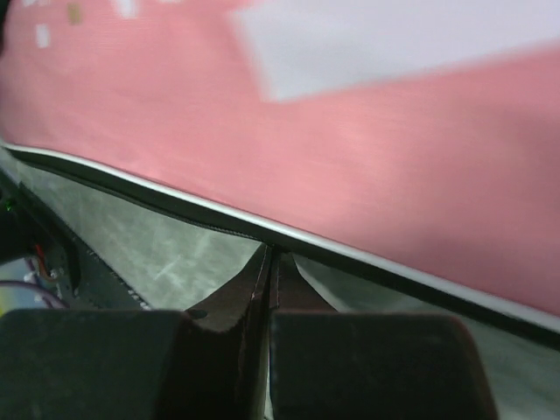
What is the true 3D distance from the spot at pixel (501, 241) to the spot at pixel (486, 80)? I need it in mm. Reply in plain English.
Around 47 millimetres, point to point.

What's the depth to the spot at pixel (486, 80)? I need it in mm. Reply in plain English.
Approximately 94 millimetres.

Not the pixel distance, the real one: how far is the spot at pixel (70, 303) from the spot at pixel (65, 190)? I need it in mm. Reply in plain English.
I get 142 millimetres.

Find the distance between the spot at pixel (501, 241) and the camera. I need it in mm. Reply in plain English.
Its depth is about 101 millimetres.

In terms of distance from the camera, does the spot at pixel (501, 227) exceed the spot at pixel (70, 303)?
no

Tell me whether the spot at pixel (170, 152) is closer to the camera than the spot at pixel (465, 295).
no

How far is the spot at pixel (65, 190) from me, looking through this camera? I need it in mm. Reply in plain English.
299 millimetres or so.

